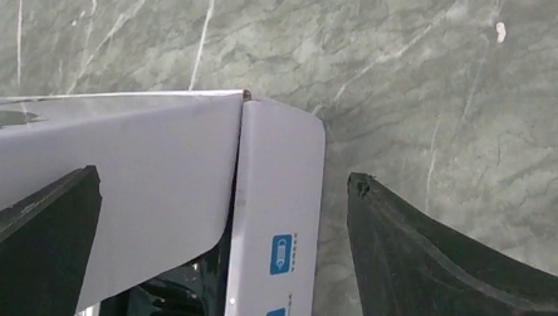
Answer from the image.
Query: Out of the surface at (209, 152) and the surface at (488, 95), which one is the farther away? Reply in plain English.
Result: I think the surface at (488, 95).
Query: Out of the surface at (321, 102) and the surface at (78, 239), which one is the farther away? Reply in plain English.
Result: I think the surface at (321, 102).
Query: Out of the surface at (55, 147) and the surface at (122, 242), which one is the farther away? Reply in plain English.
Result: I think the surface at (122, 242).
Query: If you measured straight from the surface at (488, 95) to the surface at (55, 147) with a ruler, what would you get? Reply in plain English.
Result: Estimated: 16 cm.
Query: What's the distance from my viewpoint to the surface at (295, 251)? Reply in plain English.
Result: 23 cm or so.
